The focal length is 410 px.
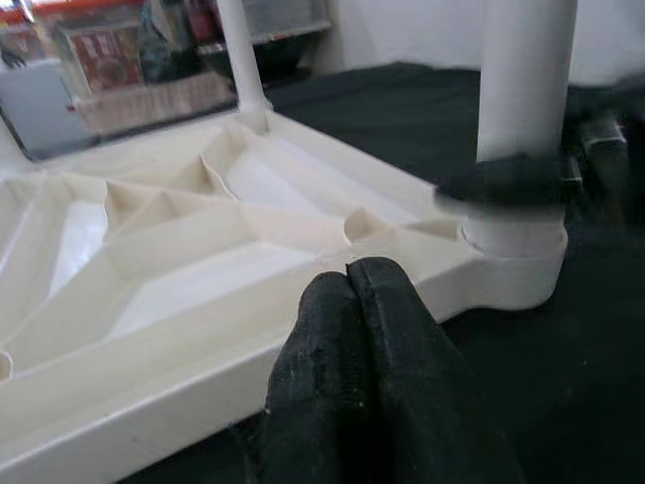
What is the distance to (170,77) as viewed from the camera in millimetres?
1133

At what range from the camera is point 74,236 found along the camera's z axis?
334mm

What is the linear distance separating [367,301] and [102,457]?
122 mm

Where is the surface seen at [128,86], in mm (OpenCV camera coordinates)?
(-532, -431, 1102)

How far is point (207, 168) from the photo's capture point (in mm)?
376

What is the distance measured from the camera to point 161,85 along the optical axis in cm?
113.2

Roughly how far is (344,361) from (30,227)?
1.198 ft

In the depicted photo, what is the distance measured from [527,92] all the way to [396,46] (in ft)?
2.554

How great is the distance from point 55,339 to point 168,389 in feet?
0.348

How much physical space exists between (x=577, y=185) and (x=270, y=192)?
235mm

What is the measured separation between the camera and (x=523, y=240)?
0.192 m

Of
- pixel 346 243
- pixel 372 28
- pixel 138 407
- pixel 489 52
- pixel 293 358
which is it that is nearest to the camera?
pixel 293 358

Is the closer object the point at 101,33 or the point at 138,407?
the point at 138,407

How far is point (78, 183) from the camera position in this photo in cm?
39.9

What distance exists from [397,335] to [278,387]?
21mm

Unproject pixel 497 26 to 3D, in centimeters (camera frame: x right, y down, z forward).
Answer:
(7.3, -9.2, 17.1)

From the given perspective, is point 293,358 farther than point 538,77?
No

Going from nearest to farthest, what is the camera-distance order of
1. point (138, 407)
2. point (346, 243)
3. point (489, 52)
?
point (138, 407) → point (489, 52) → point (346, 243)

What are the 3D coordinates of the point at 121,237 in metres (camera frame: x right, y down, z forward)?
(-0.140, -0.005, 0.281)

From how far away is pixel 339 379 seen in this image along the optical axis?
0.060 m

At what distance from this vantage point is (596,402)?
0.159m

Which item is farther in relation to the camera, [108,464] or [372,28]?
[372,28]

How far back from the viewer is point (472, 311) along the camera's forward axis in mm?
212
